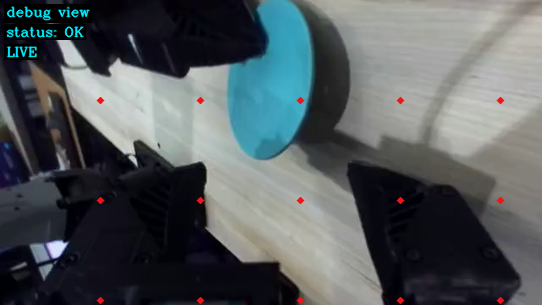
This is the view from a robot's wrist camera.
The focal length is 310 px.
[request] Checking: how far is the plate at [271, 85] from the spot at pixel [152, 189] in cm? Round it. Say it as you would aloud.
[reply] Twelve centimetres.
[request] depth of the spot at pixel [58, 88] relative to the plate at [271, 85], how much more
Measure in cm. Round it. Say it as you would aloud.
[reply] Ninety-seven centimetres.
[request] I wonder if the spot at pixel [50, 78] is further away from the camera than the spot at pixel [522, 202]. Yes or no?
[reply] Yes.
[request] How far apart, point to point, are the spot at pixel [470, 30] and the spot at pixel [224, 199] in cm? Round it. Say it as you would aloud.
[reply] Thirty centimetres.
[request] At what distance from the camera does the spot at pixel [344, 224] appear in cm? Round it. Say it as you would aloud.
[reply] Twenty-five centimetres.
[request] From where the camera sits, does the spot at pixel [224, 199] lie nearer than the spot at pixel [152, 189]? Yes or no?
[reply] No.
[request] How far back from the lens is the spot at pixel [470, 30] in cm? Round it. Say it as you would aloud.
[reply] Fifteen centimetres.
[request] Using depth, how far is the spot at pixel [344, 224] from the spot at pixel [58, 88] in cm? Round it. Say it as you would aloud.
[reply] One hundred thirty-three centimetres.
